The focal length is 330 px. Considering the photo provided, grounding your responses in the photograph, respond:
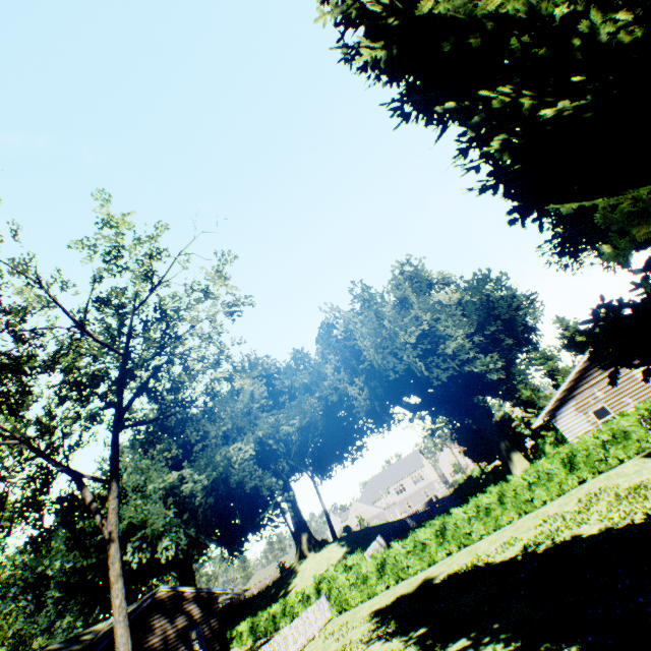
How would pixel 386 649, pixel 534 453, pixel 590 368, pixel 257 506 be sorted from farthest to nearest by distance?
pixel 534 453 → pixel 257 506 → pixel 590 368 → pixel 386 649

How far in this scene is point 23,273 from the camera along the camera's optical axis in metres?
13.7

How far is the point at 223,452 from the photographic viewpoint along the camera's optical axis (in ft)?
106

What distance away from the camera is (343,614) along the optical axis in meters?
20.7

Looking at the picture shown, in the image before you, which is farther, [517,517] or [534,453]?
[534,453]

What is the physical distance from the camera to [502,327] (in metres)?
31.7

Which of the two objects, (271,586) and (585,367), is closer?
(585,367)

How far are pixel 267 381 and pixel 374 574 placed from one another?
1275 inches

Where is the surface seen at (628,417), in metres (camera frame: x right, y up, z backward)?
(16.52, -5.02, -17.77)

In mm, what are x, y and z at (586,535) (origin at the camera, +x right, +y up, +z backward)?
(8936, -7194, -11148)

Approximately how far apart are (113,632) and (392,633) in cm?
1716

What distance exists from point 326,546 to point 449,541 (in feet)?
103

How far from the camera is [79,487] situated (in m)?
16.2

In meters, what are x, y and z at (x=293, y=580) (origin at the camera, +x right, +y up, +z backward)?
(-3.97, -31.61, -40.38)

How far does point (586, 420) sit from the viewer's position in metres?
21.4

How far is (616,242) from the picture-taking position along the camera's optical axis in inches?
165

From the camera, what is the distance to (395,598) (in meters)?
17.4

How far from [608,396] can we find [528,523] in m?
10.6

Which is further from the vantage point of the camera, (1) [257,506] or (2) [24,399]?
(1) [257,506]

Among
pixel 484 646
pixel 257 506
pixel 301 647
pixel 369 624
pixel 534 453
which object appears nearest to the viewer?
pixel 484 646

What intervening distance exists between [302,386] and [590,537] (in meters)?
44.8

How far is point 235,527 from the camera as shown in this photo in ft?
112

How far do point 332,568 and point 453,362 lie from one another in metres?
20.8
